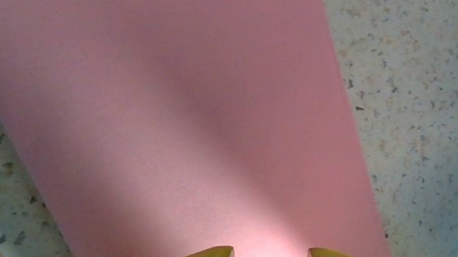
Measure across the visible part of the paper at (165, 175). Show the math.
Physical size ≈ 10.0 cm
Endpoints: (49, 206), (354, 126)
Size in the image = √((354 − 49)² + (206 − 126)²) = 315 px
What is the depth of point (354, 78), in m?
0.139
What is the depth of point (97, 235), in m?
0.094
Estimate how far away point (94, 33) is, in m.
0.091
